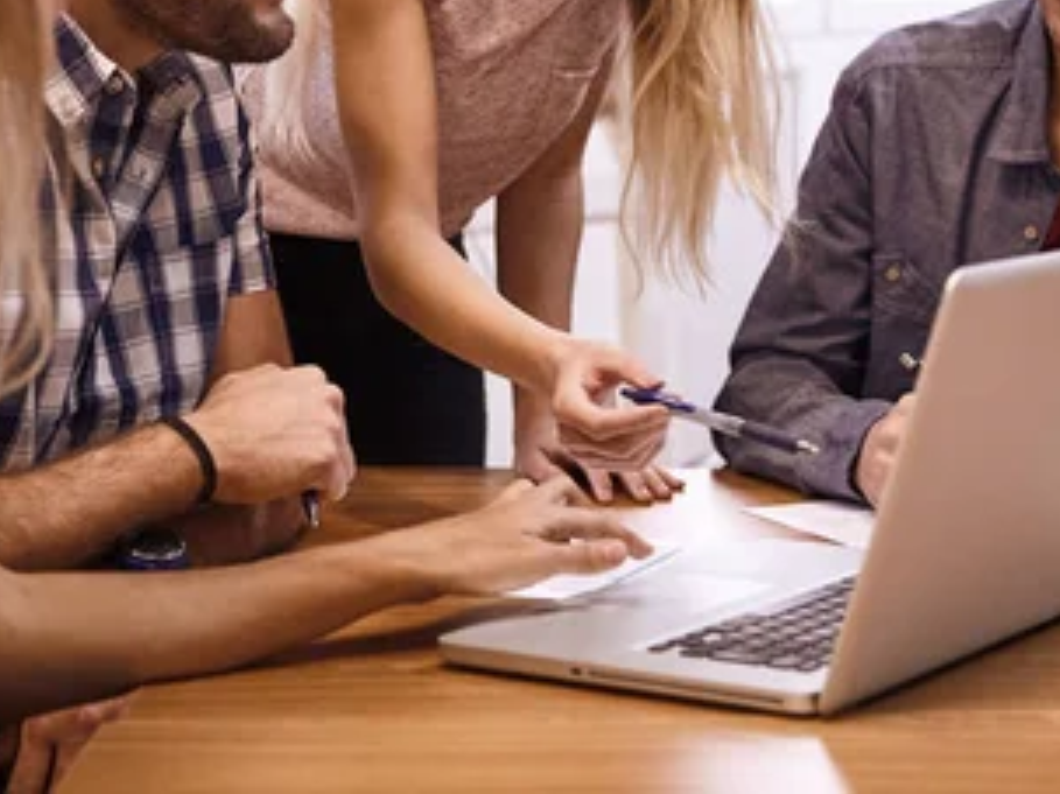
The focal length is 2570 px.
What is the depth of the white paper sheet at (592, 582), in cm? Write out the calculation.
Edges: (514, 598), (676, 549)
True size ≈ 10.9 cm
Size in pixels = √((676 − 514)² + (598 − 549)²) = 169 px
Distance from the camera = focal length × true size / size in pixels = 2570 × 10.9 / 169 = 165.8 cm
